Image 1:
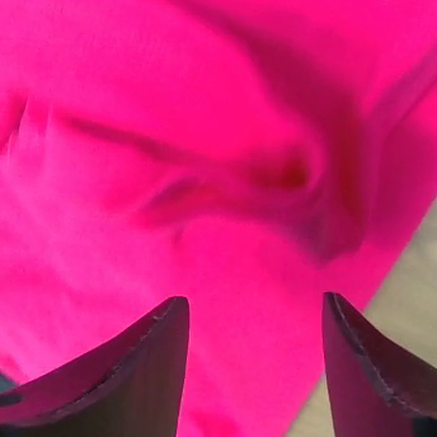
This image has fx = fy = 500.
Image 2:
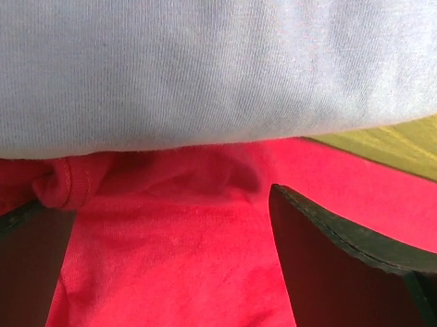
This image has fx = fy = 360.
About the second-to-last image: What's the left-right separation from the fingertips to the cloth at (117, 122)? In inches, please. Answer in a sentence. The lateral offset of the cloth at (117, 122) from the gripper fingertips is 2.0 inches to the left.
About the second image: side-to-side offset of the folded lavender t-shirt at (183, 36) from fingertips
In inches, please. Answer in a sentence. Seen from the wrist camera, the folded lavender t-shirt at (183, 36) is offset from the fingertips by 0.2 inches to the right.
